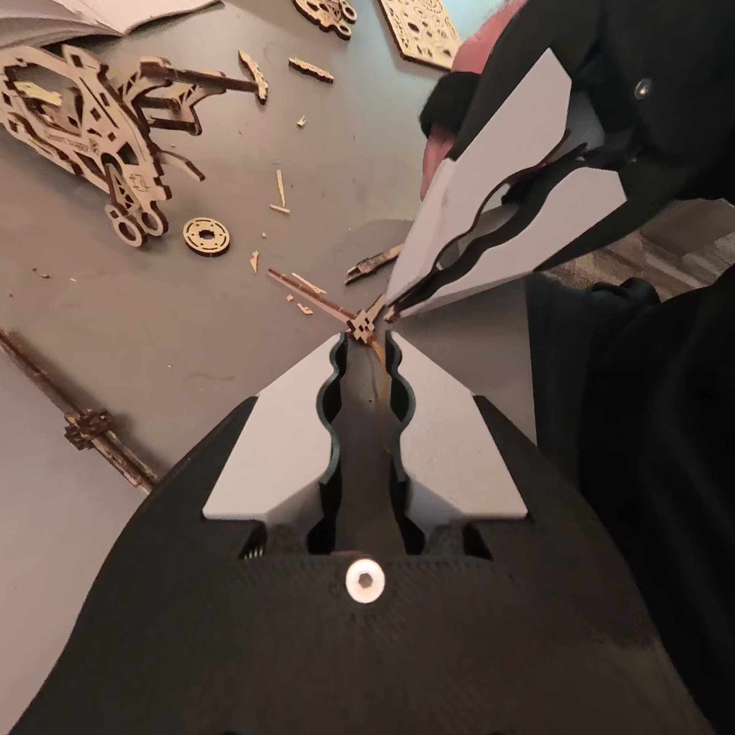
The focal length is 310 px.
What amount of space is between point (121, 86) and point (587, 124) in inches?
7.02

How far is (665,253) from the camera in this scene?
201.9cm

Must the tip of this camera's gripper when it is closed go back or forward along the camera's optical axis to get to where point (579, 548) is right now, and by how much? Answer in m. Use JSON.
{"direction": "back", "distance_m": 0.095}

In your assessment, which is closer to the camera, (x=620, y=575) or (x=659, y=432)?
(x=620, y=575)

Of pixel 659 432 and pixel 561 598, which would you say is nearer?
pixel 561 598

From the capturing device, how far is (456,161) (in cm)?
11.6

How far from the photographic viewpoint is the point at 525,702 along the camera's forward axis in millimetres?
38

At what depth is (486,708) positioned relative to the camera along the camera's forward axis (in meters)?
0.04

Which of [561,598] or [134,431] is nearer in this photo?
[561,598]

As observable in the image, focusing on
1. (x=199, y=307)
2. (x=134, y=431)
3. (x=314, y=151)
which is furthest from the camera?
(x=314, y=151)

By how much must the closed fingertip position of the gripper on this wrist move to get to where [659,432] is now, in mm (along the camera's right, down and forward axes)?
(168, 53, 26)

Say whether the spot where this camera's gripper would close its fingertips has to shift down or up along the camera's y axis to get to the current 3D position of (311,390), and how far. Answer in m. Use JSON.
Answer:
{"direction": "down", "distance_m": 0.023}

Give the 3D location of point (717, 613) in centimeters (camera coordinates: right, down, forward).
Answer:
(16.5, 11.5, 14.5)

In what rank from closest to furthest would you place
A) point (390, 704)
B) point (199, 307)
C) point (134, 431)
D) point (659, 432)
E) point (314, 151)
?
point (390, 704) → point (134, 431) → point (199, 307) → point (659, 432) → point (314, 151)

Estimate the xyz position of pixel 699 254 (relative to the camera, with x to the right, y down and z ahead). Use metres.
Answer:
(2.355, -0.801, 2.190)

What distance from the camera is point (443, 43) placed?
0.31 m

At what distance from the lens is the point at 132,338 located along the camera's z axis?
0.13 m

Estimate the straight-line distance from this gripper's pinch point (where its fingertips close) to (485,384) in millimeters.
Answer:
93

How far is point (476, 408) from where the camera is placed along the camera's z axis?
89 mm

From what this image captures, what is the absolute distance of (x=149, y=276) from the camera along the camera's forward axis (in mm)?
144

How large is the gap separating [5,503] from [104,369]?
0.05 meters

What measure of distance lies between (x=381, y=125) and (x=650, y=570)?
0.34 meters

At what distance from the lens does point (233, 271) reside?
160 mm

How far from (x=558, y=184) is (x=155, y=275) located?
178 millimetres

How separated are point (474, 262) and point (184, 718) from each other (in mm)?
150

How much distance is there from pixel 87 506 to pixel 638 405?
0.949ft

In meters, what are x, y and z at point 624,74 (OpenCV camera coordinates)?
(0.084, -0.096, 0.101)
